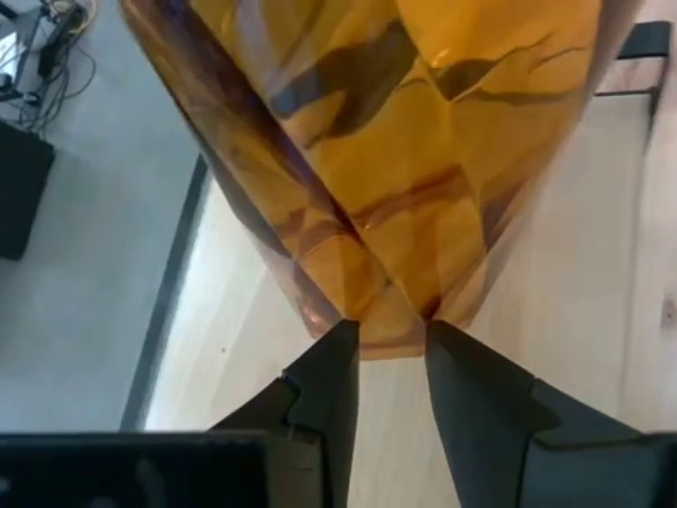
Give me the depth of point [531, 218].
A. 0.16 m
B. 0.32 m
Answer: A.
Give me the depth of point [40, 335].
A. 5.23 m
B. 3.26 m
C. 2.03 m
Answer: C.
Give me the depth of point [30, 237].
A. 1.18 m
B. 0.62 m
C. 2.26 m
D. 0.33 m
Answer: C.
Give me the depth of point [580, 140].
A. 0.08 m
B. 0.69 m
C. 0.33 m
D. 0.16 m
Answer: D.
Give me the depth of point [4, 79].
A. 1.67 m
B. 1.12 m
C. 3.71 m
D. 2.49 m
Answer: D.
Give me the depth of point [76, 391].
A. 1.06 m
B. 1.81 m
Answer: B.
